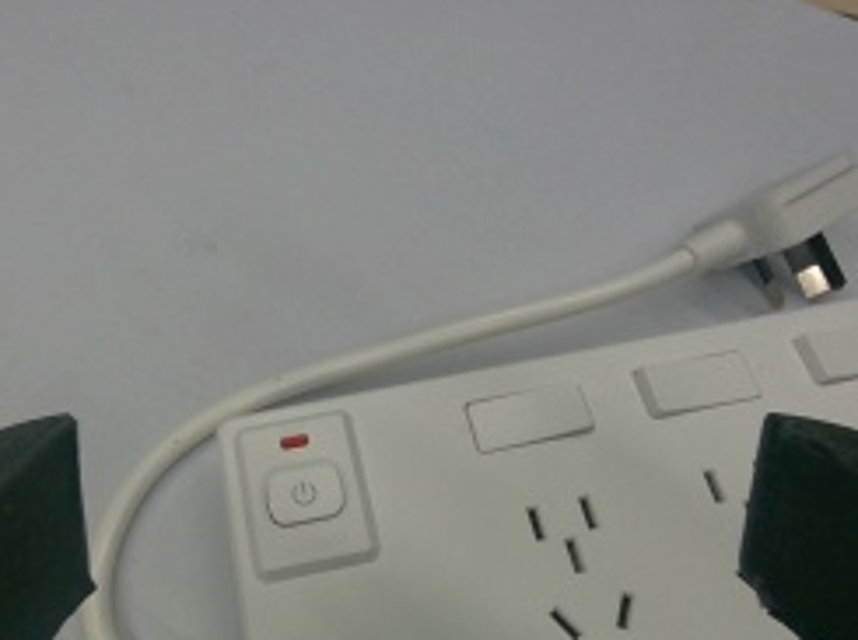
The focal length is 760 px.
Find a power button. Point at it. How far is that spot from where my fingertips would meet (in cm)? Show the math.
Where the fingertips would meet: at (402, 445), depth ~ 11.2 cm
Power button: at (302, 487), depth ~ 18.1 cm
Ahead = object depth - fingertip depth = 18.1 - 11.2 = 6.9 cm
Right of the fingertips ~ -1.8 cm
Down from the fingertips ~ 1.4 cm
Total distance = sqrt(ahead**2 + right**2 + down**2) = sqrt(6.9**2 + (-1.8)**2 + 1.4**2) = 7.3 cm
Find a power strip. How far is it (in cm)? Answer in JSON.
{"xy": [488, 515], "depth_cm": 17.9}
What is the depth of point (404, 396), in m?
0.19
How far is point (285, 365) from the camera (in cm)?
22.6
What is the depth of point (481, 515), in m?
0.18
